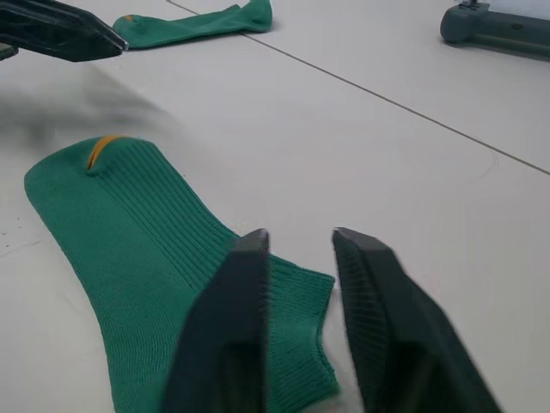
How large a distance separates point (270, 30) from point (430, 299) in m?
0.400

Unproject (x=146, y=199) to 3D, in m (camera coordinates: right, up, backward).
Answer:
(-0.072, 0.003, -0.190)

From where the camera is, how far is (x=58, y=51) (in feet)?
0.694

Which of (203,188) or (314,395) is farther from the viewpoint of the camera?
(203,188)

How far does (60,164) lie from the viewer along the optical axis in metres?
0.203

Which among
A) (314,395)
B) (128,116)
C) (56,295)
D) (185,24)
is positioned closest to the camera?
(314,395)

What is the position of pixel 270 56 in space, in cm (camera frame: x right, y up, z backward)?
(-0.4, 15.4, -34.7)

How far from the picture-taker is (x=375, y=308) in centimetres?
6.6

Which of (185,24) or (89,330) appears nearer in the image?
(89,330)

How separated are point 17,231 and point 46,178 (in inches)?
1.35

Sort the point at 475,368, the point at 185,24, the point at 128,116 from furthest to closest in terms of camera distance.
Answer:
the point at 185,24 > the point at 128,116 > the point at 475,368

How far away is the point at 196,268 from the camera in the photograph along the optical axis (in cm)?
16.1

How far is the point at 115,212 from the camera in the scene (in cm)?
18.4

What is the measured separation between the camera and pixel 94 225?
0.178 meters

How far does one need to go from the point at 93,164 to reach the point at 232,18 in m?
0.281

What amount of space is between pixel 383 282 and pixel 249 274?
0.028 meters

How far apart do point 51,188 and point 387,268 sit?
19.6cm

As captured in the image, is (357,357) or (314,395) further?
(314,395)

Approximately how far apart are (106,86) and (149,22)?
0.381 ft

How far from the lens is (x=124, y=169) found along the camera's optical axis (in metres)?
0.199

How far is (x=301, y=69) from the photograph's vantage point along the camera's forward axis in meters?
0.326

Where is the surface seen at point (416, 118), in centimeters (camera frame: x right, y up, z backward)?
(11.2, 6.9, -26.4)

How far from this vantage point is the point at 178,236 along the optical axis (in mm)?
174
